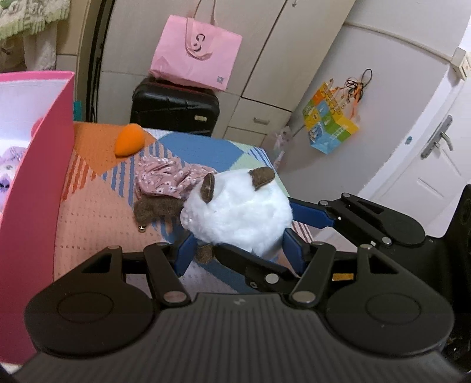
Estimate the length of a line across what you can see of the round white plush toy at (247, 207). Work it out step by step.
True span ≈ 7.4 cm
Edge pixels: (190, 192), (292, 219)
Span in the image = sqrt((292 - 190)^2 + (219 - 192)^2) = 106 px
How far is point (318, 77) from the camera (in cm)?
102.3
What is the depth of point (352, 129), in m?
0.754
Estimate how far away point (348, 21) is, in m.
0.824
